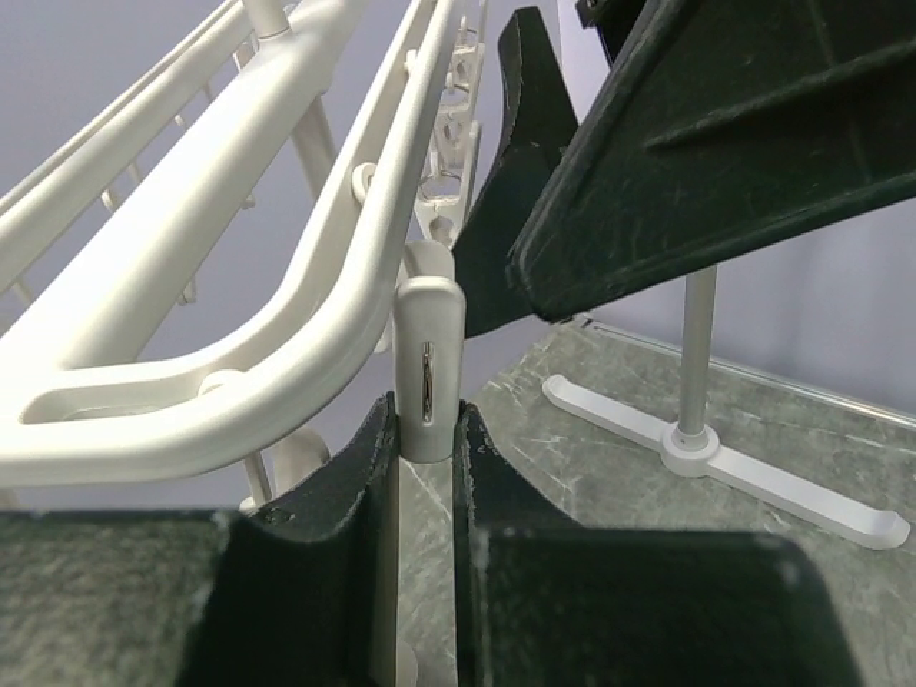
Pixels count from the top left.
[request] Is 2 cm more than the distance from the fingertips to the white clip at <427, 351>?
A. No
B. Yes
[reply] A. No
